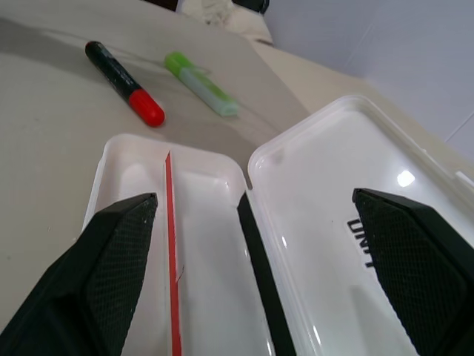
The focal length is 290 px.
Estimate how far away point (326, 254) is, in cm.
14.4
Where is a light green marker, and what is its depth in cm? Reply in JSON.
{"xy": [200, 83], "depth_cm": 31.2}
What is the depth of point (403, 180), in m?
0.14
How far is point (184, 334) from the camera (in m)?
0.13
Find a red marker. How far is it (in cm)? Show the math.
Pixel: (122, 83)
Opposite edges: (116, 91), (131, 77)
Size in the image = √((131 − 116)² + (91 − 77)²) = 21 px
Actual size ≈ 1.8 cm
Depth = focal length × actual size ÷ size in the image = 290 × 1.8 ÷ 21 = 24.9 cm
